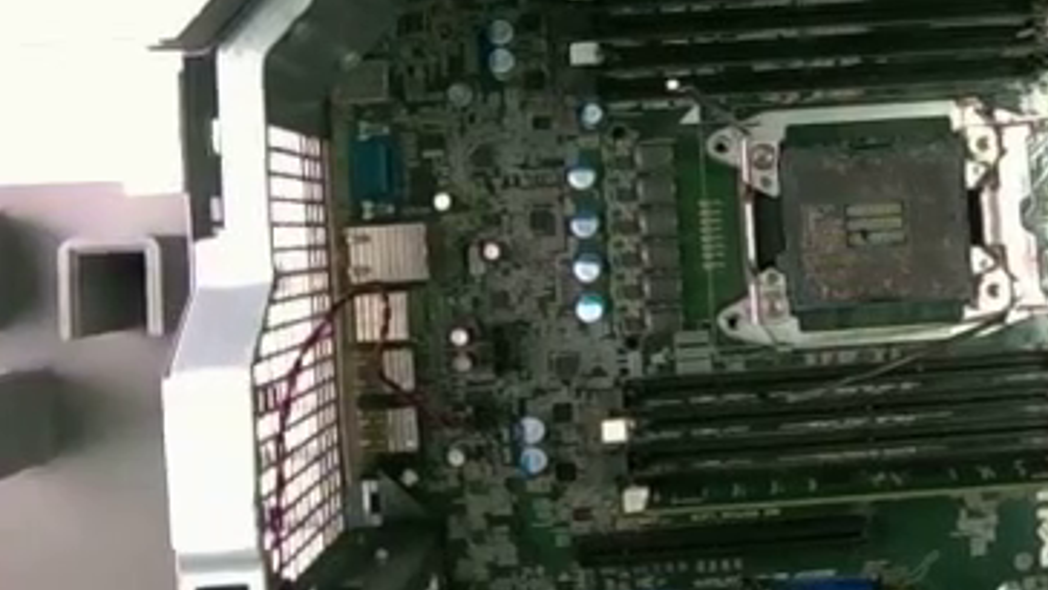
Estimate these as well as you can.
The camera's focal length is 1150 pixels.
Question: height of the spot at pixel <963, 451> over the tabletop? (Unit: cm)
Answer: approximately 1.8 cm

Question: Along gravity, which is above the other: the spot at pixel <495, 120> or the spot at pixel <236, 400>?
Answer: the spot at pixel <236, 400>

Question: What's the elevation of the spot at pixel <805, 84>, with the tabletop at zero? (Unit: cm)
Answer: approximately 1.8 cm

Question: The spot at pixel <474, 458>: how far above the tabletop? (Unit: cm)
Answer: approximately 1.6 cm

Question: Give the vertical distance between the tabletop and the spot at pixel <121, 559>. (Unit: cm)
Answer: approximately 0.0 cm

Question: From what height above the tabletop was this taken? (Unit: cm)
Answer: approximately 37.8 cm

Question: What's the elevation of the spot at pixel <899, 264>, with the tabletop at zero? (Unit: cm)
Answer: approximately 1.7 cm

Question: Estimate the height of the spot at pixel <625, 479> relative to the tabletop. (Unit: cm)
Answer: approximately 2.0 cm

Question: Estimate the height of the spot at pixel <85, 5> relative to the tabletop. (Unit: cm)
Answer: approximately 0.0 cm

